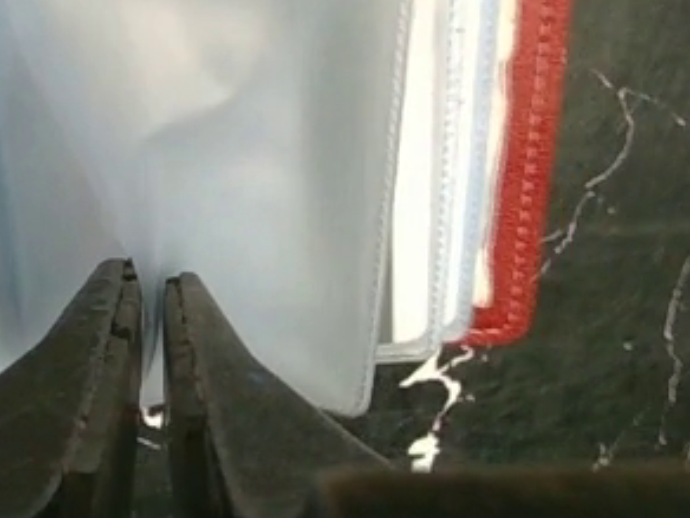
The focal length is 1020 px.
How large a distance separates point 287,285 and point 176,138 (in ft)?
0.104

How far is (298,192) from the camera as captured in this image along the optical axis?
0.152 m

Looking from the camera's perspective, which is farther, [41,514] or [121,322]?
[121,322]

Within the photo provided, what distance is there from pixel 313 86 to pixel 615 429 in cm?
11.0

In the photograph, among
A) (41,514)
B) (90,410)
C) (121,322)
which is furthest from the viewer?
(121,322)

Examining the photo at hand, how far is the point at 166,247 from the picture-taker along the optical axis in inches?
5.96

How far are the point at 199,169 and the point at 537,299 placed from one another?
75 millimetres

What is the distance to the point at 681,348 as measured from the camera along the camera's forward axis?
0.692ft

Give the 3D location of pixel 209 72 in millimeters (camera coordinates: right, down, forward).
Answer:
(-19, -26, 138)

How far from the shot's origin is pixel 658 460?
22.6cm

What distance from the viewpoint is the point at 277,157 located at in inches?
5.83

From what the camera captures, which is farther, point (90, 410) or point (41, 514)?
point (90, 410)

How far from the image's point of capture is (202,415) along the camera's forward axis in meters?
0.091

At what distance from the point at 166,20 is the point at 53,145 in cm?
2.4

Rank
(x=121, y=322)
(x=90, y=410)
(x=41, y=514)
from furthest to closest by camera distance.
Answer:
1. (x=121, y=322)
2. (x=90, y=410)
3. (x=41, y=514)

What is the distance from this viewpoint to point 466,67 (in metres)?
0.152

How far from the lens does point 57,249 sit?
148 millimetres

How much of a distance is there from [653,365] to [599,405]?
0.042ft

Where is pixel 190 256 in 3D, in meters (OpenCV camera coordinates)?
(-0.024, 0.000, 0.153)

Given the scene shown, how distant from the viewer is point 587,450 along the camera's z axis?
0.219 meters

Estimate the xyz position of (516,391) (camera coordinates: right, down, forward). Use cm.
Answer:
(3.1, 2.5, 20.4)

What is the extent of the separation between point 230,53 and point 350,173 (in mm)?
27
